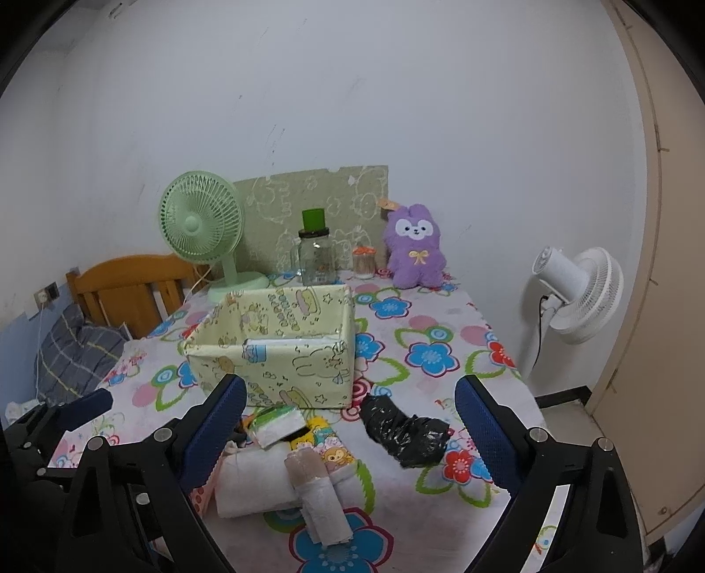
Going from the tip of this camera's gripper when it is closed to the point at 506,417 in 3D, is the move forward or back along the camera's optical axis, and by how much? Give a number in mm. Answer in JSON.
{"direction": "back", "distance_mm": 55}

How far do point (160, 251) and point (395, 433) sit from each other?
919 millimetres

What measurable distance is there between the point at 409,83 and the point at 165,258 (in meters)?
0.898

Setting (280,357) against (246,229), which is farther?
(246,229)

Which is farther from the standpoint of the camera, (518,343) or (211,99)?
(518,343)

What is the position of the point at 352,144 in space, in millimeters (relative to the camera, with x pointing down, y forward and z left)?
(-406, 614, -5)

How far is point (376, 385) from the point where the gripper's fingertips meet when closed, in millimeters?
226

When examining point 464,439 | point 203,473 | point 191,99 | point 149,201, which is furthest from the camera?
point 149,201

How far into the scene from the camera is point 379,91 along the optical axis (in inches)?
21.41

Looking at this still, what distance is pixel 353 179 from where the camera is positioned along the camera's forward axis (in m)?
0.656

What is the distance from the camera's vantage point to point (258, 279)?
690mm

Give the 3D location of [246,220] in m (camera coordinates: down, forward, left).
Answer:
(-0.235, 0.715, 0.297)

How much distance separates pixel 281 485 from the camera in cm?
19.4

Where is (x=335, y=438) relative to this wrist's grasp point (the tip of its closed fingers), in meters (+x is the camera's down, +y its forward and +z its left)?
(0.100, 0.117, 0.016)

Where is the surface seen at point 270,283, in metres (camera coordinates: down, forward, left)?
(-0.051, 0.711, 0.215)

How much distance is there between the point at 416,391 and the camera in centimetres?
32.4

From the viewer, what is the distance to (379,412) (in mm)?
264

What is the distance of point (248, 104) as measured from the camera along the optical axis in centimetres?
56.2

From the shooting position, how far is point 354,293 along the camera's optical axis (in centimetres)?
60.8

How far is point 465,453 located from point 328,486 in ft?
0.472

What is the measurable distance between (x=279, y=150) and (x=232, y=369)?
0.597 meters

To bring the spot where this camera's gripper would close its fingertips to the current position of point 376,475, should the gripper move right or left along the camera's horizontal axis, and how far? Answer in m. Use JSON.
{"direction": "right", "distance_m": 0.025}

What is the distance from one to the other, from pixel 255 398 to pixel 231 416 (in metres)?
0.230

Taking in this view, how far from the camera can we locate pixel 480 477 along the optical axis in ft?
0.662

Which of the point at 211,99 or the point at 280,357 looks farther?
the point at 211,99

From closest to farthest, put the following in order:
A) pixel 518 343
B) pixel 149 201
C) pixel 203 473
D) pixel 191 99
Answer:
pixel 203 473 < pixel 191 99 < pixel 149 201 < pixel 518 343

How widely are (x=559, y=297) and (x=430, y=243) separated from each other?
406 millimetres
